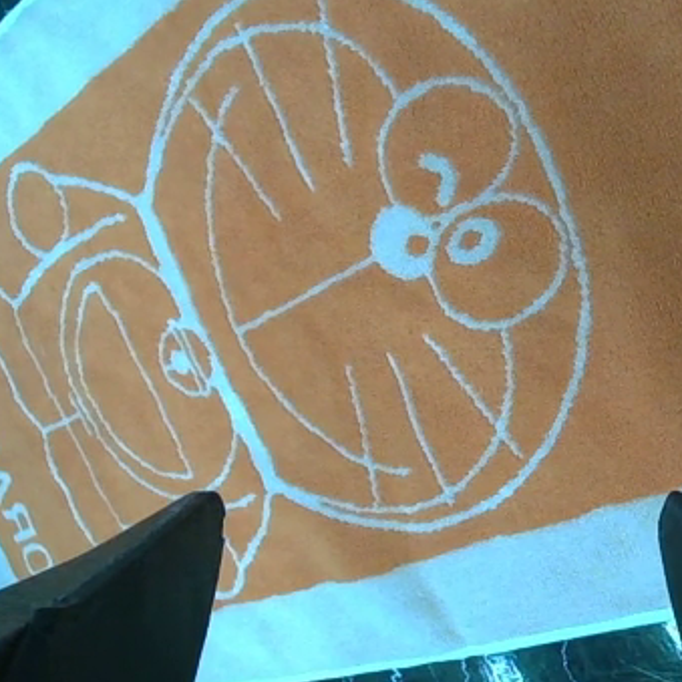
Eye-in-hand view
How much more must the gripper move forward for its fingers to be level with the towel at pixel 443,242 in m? about 0.159 meters
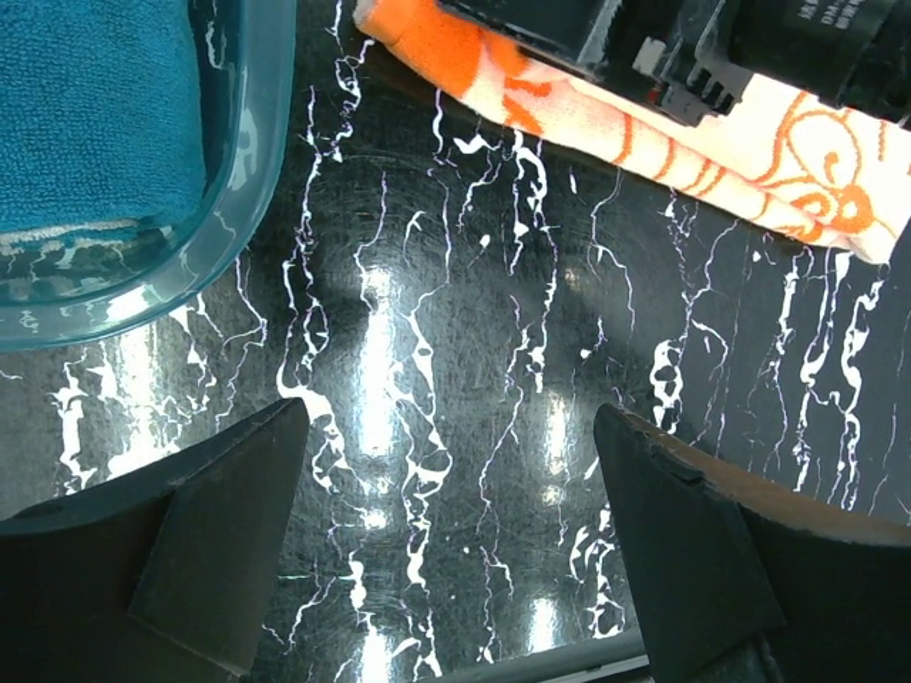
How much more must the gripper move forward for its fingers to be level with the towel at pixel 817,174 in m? about 0.211 meters
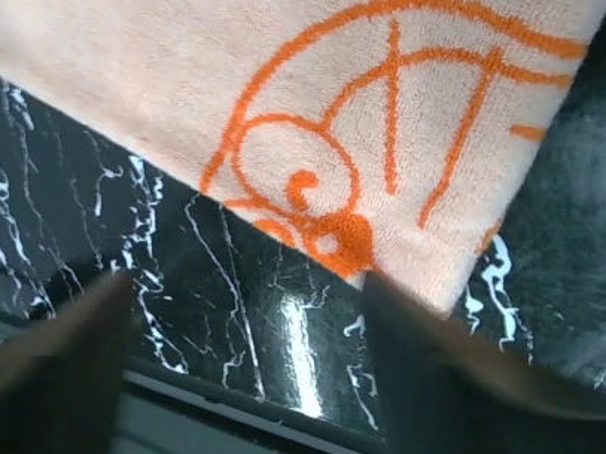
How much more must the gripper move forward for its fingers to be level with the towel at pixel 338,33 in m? about 0.093 meters
